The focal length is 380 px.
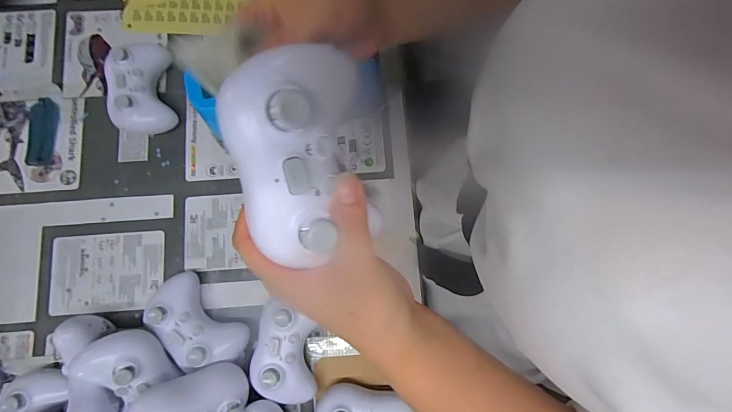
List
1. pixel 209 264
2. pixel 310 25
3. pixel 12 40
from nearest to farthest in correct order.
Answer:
pixel 310 25, pixel 209 264, pixel 12 40

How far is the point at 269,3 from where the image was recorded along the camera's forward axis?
20.8cm

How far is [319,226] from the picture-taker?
177 mm

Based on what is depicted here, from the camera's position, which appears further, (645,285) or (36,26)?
(36,26)

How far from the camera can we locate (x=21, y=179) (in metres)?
0.465

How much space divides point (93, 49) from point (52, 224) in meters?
0.232

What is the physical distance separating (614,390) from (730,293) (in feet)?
0.177

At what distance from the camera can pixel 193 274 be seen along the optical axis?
0.422 metres

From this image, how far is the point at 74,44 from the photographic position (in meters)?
0.497

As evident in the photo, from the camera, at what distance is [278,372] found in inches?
15.07

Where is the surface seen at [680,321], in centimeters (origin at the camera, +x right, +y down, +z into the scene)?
(10.6, 3.9, 12.8)

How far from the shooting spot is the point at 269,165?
17.0 cm

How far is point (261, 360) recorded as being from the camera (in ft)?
1.280

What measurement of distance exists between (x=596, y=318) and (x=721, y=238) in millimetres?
48

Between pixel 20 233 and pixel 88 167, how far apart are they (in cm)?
10.8

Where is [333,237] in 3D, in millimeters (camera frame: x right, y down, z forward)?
(-15, 15, 178)

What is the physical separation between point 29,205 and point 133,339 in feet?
0.787

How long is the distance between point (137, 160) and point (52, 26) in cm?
22.4

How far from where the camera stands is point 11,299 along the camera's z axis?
445 millimetres

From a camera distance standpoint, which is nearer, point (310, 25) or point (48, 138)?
point (310, 25)

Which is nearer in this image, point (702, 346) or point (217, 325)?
point (702, 346)

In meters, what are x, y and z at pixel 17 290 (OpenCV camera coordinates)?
(-0.411, 0.099, 0.446)

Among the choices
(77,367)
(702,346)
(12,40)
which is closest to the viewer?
(702,346)
